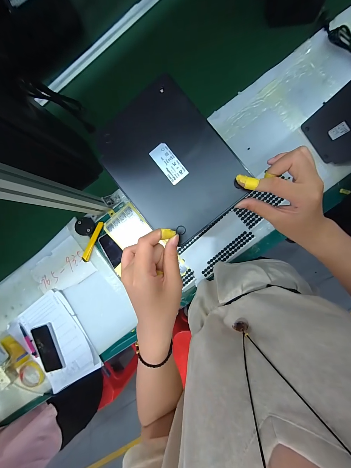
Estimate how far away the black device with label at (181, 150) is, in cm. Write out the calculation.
Edge pixels: (126, 107), (216, 220)
True size across the view ~ 18.7 cm
Size in the image = sqrt((216 - 126)**2 + (220 - 107)**2) = 144 px
Focal length ~ 190 px
Depth = focal length * true size / size in the image = 190 * 18.7 / 144 = 24.7 cm
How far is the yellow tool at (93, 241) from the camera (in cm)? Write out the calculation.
Edge pixels: (100, 221), (84, 262)
True size across the view ~ 14.2 cm
Size in the image = sqrt((100 - 84)**2 + (262 - 221)**2) = 44 px
Depth = focal length * true size / size in the image = 190 * 14.2 / 44 = 61.3 cm
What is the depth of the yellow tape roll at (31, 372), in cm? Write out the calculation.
Edge pixels: (24, 363), (37, 386)
True size across the view ~ 9.0 cm
Size in the image = sqrt((37 - 24)**2 + (386 - 363)**2) = 26 px
Depth = focal length * true size / size in the image = 190 * 9.0 / 26 = 65.8 cm
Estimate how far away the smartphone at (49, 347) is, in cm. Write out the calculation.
Edge pixels: (40, 325), (55, 370)
True size across the view ~ 16.3 cm
Size in the image = sqrt((55 - 40)**2 + (370 - 325)**2) = 47 px
Depth = focal length * true size / size in the image = 190 * 16.3 / 47 = 65.9 cm
